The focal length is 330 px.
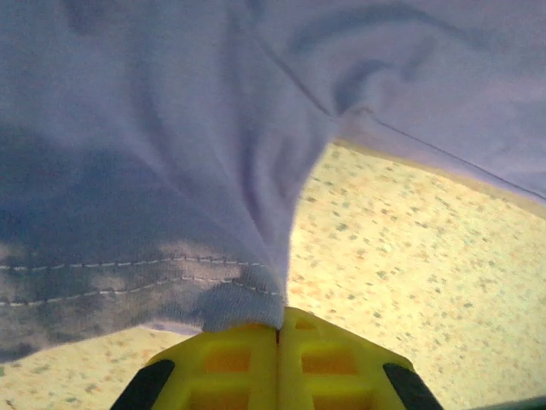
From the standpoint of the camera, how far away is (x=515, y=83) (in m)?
0.141

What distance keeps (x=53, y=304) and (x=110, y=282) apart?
0.017 metres

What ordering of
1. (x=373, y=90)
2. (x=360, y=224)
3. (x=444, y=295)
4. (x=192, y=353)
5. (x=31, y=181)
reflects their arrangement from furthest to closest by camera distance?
(x=444, y=295) → (x=360, y=224) → (x=373, y=90) → (x=31, y=181) → (x=192, y=353)

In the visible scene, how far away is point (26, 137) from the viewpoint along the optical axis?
85 mm

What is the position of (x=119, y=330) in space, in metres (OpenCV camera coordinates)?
(-0.049, 0.040, 0.105)

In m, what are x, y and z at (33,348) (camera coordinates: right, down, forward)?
(-0.073, 0.044, 0.101)

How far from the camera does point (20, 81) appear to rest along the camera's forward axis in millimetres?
80

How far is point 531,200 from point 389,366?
0.542 ft

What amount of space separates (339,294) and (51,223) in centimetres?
11.6

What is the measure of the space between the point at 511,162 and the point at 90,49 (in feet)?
0.583

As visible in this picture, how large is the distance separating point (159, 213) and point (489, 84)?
138 millimetres

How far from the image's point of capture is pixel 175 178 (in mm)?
100

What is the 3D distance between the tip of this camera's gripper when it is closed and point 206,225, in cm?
3.7

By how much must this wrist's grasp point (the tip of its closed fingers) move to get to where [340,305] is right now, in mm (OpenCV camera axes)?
(30, 13, 62)

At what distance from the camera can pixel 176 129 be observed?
9.5 cm

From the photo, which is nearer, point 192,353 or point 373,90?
point 192,353

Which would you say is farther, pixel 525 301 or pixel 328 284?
pixel 525 301

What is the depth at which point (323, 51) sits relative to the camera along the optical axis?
0.102 m

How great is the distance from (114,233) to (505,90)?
16.2 cm

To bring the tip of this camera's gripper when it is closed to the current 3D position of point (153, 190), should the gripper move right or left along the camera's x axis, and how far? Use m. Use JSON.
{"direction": "left", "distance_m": 0.037}

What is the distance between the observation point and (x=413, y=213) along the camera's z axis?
0.484 feet

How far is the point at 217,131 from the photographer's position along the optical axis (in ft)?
0.329

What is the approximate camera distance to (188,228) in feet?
0.330

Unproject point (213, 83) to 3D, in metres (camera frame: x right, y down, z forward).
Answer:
(-0.017, -0.035, 0.095)

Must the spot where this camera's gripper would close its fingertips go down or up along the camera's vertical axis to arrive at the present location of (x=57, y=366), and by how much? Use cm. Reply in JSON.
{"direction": "down", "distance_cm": 2.3}

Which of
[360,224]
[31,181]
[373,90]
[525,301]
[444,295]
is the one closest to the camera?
[31,181]

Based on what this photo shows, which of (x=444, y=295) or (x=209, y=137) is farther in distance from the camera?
(x=444, y=295)
